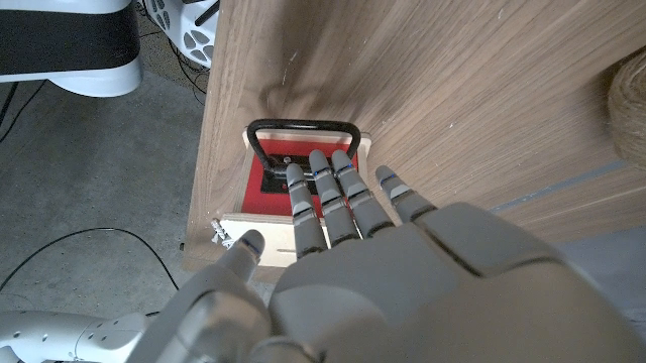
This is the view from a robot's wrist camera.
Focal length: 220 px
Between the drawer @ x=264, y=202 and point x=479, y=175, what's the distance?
28.9 centimetres
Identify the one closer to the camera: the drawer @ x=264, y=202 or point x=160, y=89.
the drawer @ x=264, y=202
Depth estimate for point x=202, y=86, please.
115.5 centimetres
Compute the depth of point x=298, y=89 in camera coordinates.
21.3 centimetres
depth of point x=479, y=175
30.7 centimetres
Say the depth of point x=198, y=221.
47.5 centimetres
